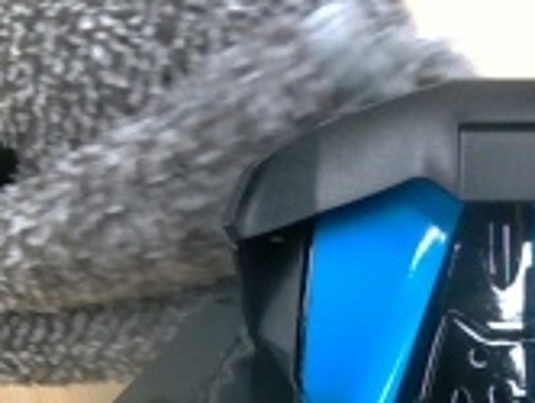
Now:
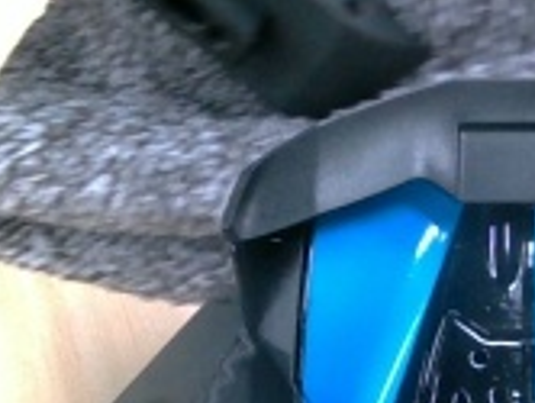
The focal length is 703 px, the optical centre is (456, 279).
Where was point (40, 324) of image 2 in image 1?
out of view
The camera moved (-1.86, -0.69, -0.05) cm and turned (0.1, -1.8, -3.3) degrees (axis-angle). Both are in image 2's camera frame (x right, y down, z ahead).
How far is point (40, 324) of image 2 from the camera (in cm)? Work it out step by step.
Same point in image 1: out of view, so can't triangulate
Depth ≈ 24.0 cm
